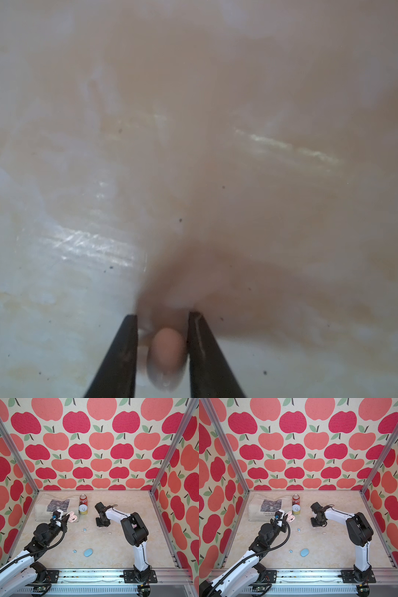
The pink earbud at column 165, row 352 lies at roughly 3.6 inches from the camera.
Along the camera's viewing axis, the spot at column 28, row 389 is 4.4 inches out.
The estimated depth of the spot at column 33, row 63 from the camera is 2.8 inches.
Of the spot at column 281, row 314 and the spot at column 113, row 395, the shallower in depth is the spot at column 113, row 395.
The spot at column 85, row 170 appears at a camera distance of 3.2 inches.
